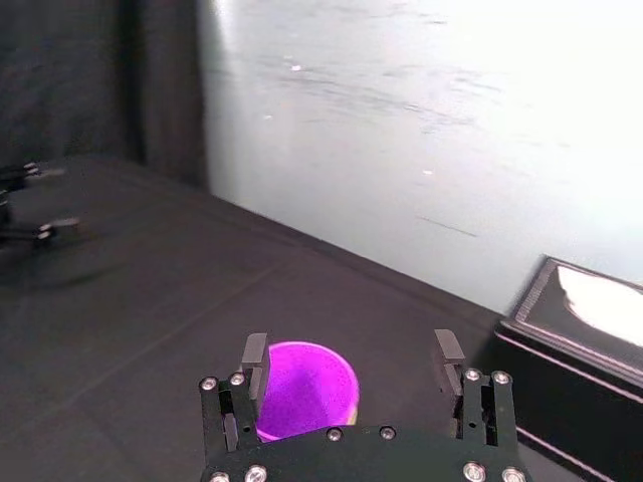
Point x=67, y=40 lies at roughly 710 mm from the camera.
Point x=181, y=397 is at a depth of 318 mm.
Relative to the camera, point x=609, y=341 sits at a depth of 260 mm.
Point x=180, y=225 has a depth from the camera of 569 mm.
The actual distance between point x=67, y=40 and point x=316, y=321 is close to 712 mm.
